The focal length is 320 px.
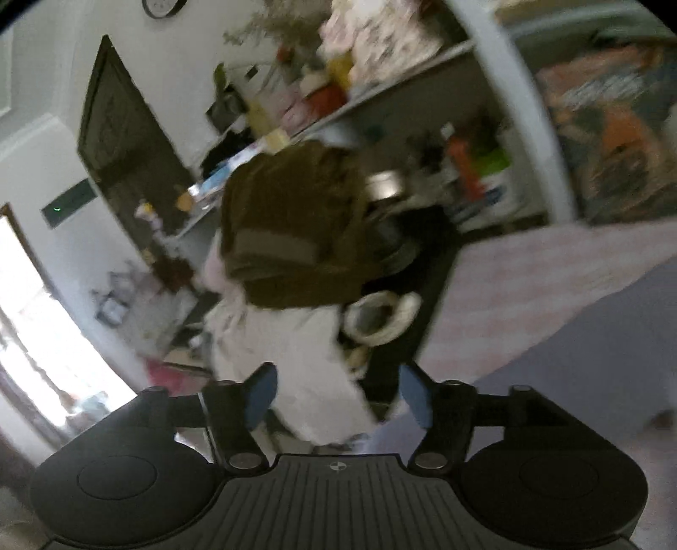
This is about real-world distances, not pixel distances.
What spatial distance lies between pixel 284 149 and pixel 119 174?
1.715 meters

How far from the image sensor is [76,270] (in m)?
1.683

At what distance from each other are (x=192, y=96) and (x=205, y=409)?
1.235 meters

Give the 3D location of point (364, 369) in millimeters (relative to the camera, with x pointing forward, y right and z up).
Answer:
(358, 29, -89)

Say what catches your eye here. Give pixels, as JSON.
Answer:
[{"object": "wall clock", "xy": [163, 7]}]

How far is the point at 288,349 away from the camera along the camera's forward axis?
41.0 centimetres

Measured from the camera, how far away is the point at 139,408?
0.075 m

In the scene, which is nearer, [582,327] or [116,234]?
[582,327]

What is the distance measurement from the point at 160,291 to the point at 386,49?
2.170 metres

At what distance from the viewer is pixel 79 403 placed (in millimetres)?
1759

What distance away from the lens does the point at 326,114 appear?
1.764ft

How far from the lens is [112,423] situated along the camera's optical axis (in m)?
0.064

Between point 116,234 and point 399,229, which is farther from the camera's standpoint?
point 116,234

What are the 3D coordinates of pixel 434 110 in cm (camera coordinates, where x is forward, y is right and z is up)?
(61.8, 21.8, 41.8)

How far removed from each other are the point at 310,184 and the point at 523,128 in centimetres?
32.2

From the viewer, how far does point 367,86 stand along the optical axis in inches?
18.03

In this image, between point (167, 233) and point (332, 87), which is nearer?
point (332, 87)

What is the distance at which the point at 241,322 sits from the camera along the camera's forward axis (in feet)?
1.556
